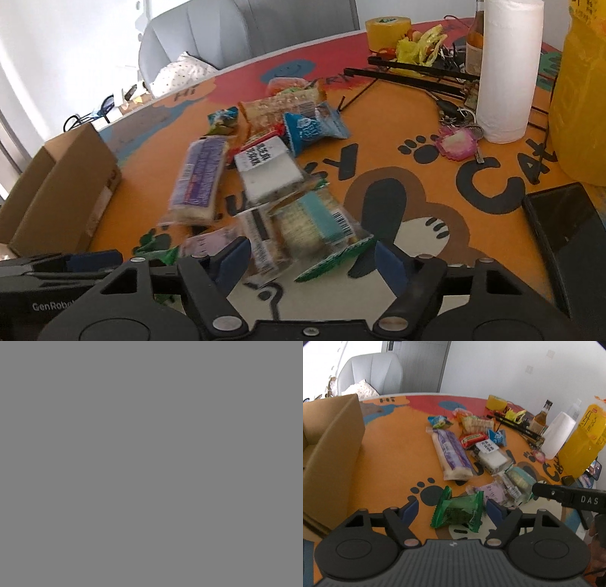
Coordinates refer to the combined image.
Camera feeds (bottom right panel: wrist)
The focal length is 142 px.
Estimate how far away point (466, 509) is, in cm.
16.0
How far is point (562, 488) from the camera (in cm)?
13.0
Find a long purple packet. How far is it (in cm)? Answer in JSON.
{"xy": [451, 452], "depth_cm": 22.5}
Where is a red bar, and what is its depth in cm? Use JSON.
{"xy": [473, 438], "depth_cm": 28.7}
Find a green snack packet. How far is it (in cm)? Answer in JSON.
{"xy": [460, 511], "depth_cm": 15.9}
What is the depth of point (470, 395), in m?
1.273
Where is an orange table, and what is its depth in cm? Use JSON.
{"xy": [388, 447], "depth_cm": 24.6}
